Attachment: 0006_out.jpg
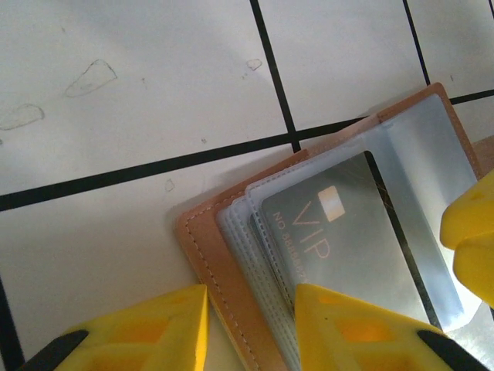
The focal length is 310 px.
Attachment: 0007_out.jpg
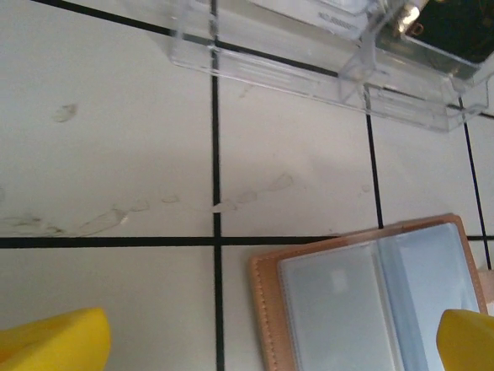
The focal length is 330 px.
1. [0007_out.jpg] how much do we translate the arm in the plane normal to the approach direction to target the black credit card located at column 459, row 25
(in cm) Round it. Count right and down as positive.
(10, -8)
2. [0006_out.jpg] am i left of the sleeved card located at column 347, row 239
Yep
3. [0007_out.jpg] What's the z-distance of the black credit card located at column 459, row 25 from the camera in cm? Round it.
18
